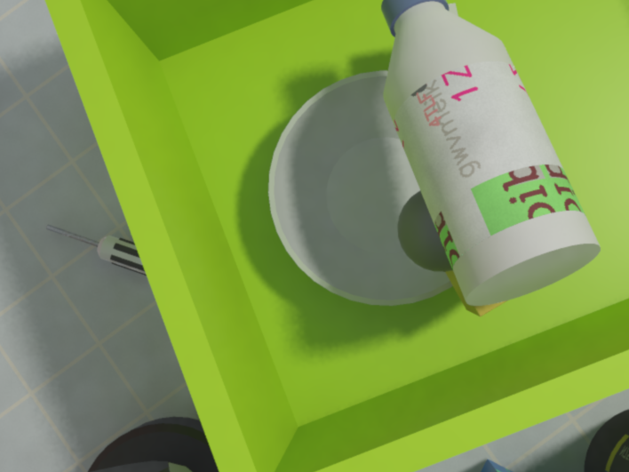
Looking at this photo, what's the depth of the bottle at (479,152)?
Answer:
~34.6 centimetres.
Looking at this photo, what's the depth of point (115,23)?
Answer:
~40.7 centimetres.
Looking at this photo, what's the depth of point (11,71)?
Answer:
~51.9 centimetres.
Looking at this photo, what's the depth of point (608,76)?
Answer:
~49.5 centimetres.
Looking at this photo, what's the depth of point (378,337)?
Answer:
~49.1 centimetres.
Looking at this photo, what's the depth of point (282,387)?
Answer:
~48.8 centimetres.
Checking: how far is point (565,362) from my camera right now?
Answer:
~34.8 centimetres.
I'd like the distance from the camera to point (419,46).
Answer:
~36.9 centimetres.
